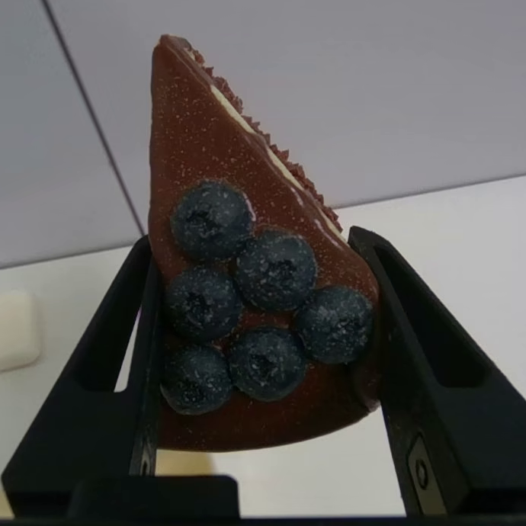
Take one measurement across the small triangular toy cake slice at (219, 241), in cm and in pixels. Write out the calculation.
True span ~ 4.4 cm
Opposite edges: (151, 245), (342, 235)
Apparent span = sqrt((342 - 151)**2 + (245 - 235)**2) = 191 px
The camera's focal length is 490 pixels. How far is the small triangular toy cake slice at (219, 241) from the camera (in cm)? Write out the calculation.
Distance = focal length * true span / apparent span = 490 * 4.4 / 191 = 11.3 cm
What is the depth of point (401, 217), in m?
0.44
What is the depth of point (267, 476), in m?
0.34
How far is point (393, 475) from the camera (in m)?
0.34
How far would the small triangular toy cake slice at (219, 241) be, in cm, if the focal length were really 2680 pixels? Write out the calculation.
Distance = focal length * true span / apparent span = 2680 * 4.4 / 191 = 61.7 cm
